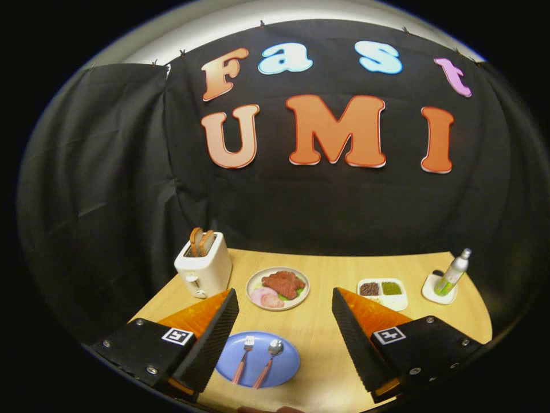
<question>Camera distance of point x=267, y=244? [inches] Round it. Spell it out.</question>
<answer>Thirty-six inches.</answer>
<question>Camera distance of point x=157, y=261? [inches] Round it. Spell it out.</question>
<answer>Thirty-three inches.</answer>
<question>Camera distance of point x=444, y=242? [inches] Round it. Spell it out.</question>
<answer>Twenty-three inches.</answer>
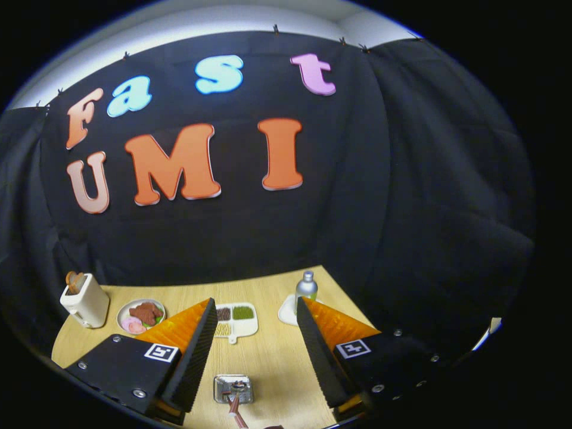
<question>Camera distance of point x=298, y=155? [inches] Round it. Spell it out.</question>
<answer>Twenty-six inches.</answer>
<question>Camera distance of point x=367, y=196? [inches] Round it. Spell it out.</question>
<answer>Twenty-nine inches.</answer>
<question>Camera distance of point x=176, y=301? [inches] Round it. Spell it out.</question>
<answer>Twenty-two inches.</answer>
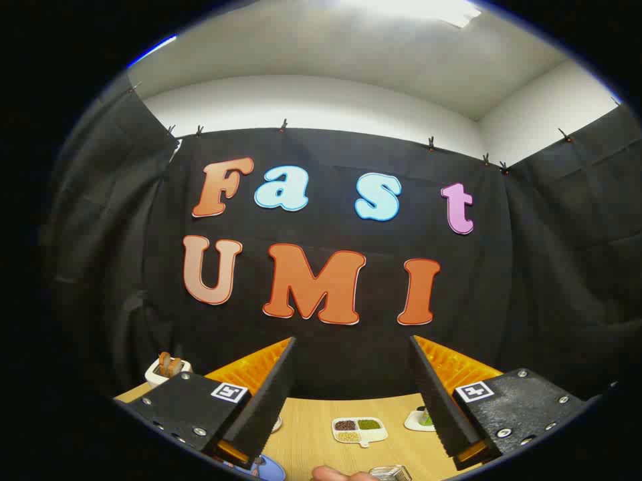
<question>Camera distance of point x=386, y=102? [inches] Round it. Spell it out.</question>
<answer>Fifty-nine inches.</answer>
<question>Camera distance of point x=195, y=227? [inches] Round it. Spell it out.</question>
<answer>Thirty-three inches.</answer>
<question>Camera distance of point x=481, y=312? [inches] Round it. Spell it out.</question>
<answer>Twenty-six inches.</answer>
